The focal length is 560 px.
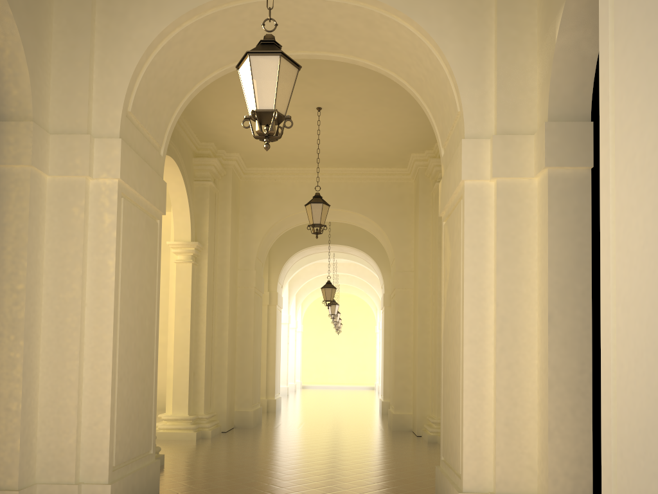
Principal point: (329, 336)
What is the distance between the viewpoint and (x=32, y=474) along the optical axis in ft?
18.5

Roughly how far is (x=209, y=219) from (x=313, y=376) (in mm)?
28728

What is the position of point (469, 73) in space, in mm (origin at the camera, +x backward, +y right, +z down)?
(-5814, 1451, -2723)

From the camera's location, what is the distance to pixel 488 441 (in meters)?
5.64

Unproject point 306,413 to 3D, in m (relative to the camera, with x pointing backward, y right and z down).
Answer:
(-18.24, -0.72, 2.49)

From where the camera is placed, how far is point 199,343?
41.3 ft

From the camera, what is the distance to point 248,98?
4.26 metres

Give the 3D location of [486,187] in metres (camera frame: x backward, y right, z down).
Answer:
(-5.75, 1.61, -1.53)

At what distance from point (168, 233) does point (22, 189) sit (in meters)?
14.0

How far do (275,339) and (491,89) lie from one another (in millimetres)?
13735

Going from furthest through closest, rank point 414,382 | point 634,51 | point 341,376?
point 341,376 → point 414,382 → point 634,51

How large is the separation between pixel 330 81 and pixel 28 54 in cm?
555

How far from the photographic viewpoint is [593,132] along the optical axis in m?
5.29

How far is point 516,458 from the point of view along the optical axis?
5.52 meters

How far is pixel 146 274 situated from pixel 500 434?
4.41 m

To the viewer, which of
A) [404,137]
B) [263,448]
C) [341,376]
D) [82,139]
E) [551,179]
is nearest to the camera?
[551,179]

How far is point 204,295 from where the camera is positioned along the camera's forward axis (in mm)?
12620

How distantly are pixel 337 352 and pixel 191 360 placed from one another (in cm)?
2877

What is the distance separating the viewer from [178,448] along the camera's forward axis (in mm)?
10739

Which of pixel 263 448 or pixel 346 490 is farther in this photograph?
pixel 263 448

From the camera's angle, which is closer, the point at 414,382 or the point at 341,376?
the point at 414,382

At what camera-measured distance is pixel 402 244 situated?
14292 millimetres

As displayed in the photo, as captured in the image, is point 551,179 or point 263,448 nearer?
point 551,179
